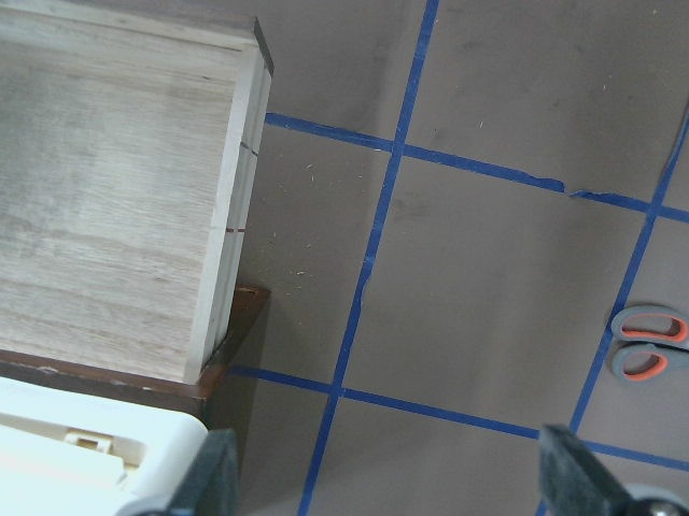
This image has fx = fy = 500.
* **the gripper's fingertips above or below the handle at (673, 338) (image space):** below
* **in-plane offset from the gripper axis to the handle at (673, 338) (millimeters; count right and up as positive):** [292, -47]
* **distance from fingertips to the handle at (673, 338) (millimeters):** 425
